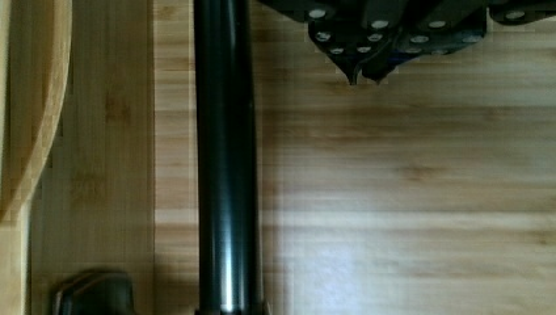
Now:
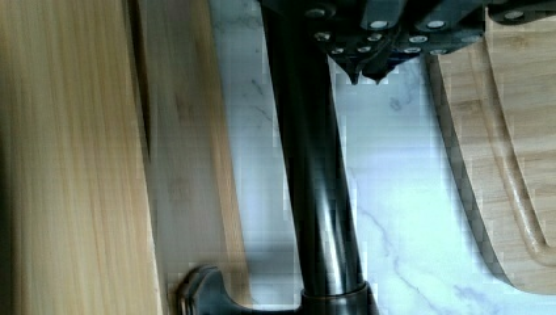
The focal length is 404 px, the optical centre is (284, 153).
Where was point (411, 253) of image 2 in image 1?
out of view
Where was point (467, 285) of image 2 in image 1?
out of view
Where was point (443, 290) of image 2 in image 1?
out of view
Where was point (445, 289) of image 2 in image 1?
out of view
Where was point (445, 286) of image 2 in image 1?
out of view
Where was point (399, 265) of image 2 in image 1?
out of view
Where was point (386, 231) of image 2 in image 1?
out of view
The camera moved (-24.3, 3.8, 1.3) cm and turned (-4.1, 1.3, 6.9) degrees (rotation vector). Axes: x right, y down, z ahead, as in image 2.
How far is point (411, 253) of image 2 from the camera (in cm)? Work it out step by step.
Match in image 1: out of view, so can't triangulate
Estimated depth: about 22.5 cm
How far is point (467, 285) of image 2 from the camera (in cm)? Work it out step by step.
Match in image 1: out of view, so can't triangulate
Estimated depth: about 22.2 cm
